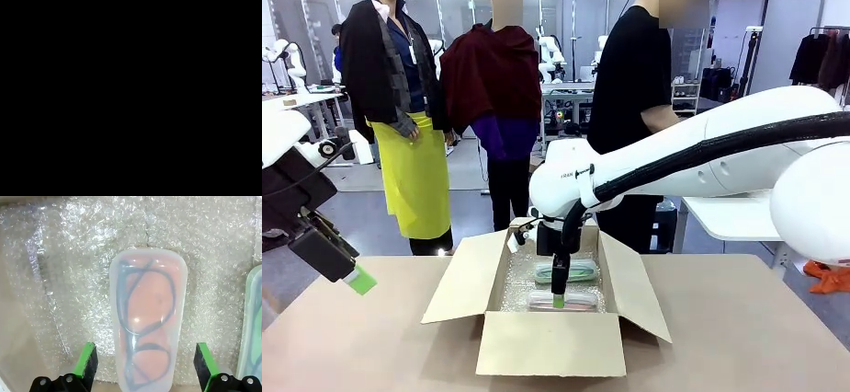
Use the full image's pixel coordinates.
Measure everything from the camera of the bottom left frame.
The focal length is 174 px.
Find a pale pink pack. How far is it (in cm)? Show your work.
Position in the image: (147, 318)
Edge pixels: (113, 324), (181, 324)
Span in pixels = 181 − 113 = 68 px
Real span ≈ 7.2 cm
Depth = focal length × real span / span in pixels = 174 × 7.2 / 68 = 18.4 cm
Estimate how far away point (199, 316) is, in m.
0.171
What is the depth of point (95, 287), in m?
0.172
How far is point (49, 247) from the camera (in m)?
0.155
